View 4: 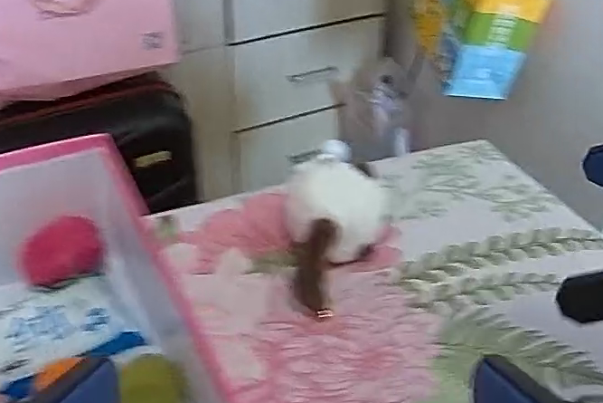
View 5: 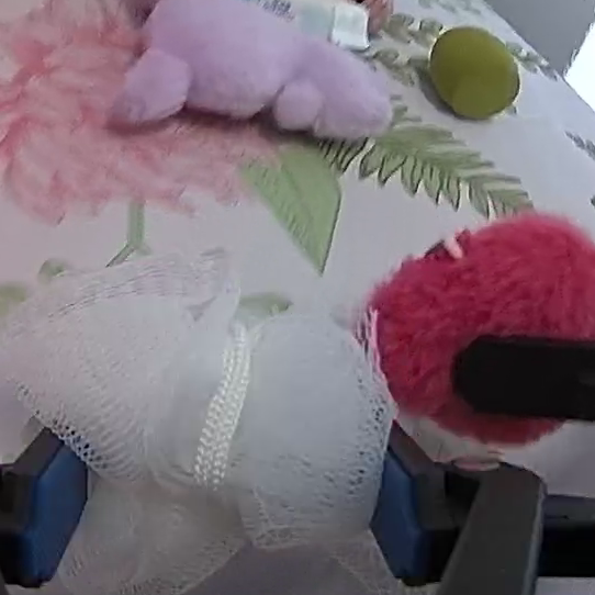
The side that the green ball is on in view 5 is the right.
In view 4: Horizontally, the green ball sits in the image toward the left.
